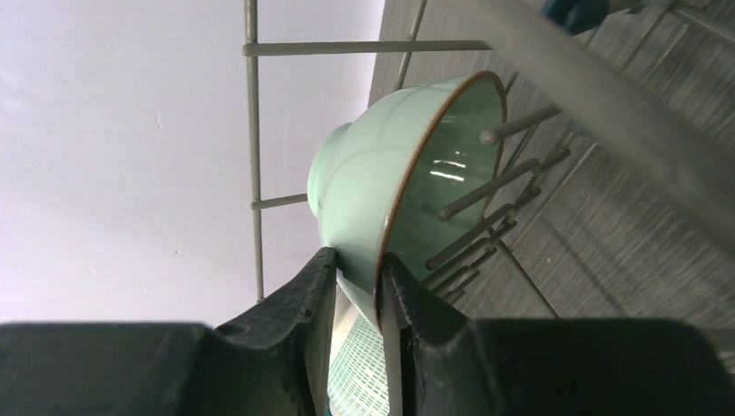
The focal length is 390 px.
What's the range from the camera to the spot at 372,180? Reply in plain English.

From the viewpoint of this photo, the spot at 372,180 is 132 mm away.

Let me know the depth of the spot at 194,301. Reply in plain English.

The spot at 194,301 lies at roughly 591 mm from the camera.

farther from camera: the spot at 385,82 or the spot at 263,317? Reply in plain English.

Of the spot at 385,82 and the spot at 263,317, the more remote from the camera is the spot at 385,82.

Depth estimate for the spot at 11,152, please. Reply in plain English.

The spot at 11,152 lies at roughly 351 mm from the camera.

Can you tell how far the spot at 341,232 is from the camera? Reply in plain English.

From where the picture was taken, the spot at 341,232 is about 141 mm away.

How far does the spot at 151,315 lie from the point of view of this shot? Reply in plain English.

The spot at 151,315 is at a depth of 575 mm.

